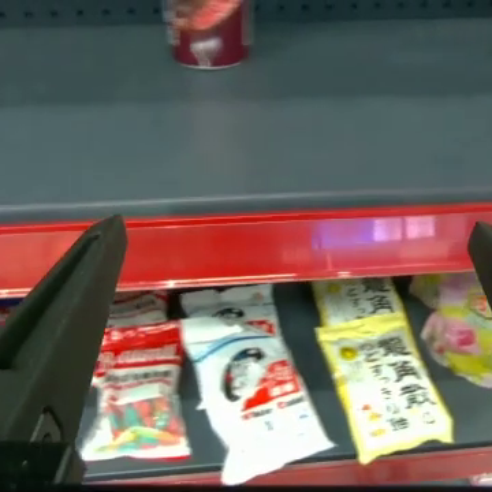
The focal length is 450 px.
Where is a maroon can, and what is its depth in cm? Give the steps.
Pixel: (208, 22)
Opposite edges: (168, 34), (250, 34)
Span in pixels = 250 − 168 = 82 px
True span ≈ 6.4 cm
Distance = focal length × true span / span in pixels = 450 × 6.4 / 82 = 35.1 cm
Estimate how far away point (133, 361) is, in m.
0.56
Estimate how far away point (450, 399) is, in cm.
58.1
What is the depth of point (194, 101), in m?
0.32
